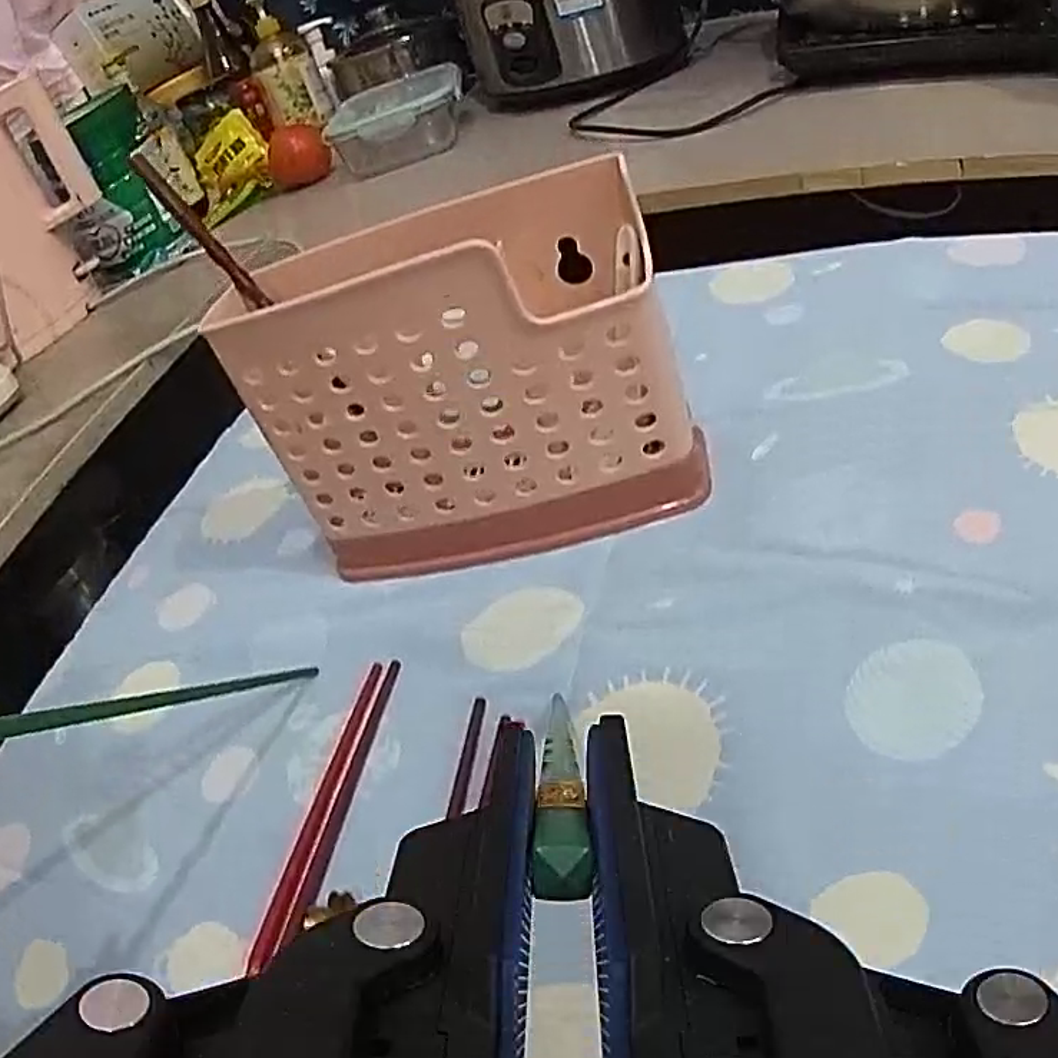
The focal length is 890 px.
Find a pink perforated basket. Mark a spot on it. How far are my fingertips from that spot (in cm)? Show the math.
Where the fingertips would meet: pixel (571, 777), depth: about 12.9 cm
Pink perforated basket: pixel (458, 381), depth: about 34.6 cm
Ahead = object depth - fingertip depth = 34.6 - 12.9 = 21.7 cm
Right of the fingertips: about -4.3 cm
Down from the fingertips: about -9.6 cm
Distance = sqrt(ahead^2 + right^2 + down^2) = sqrt(21.7^2 + (-4.3)^2 + (-9.6)^2) = 24.1 cm
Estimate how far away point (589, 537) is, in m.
0.390
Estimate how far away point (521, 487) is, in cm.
38.3
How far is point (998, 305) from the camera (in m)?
0.432
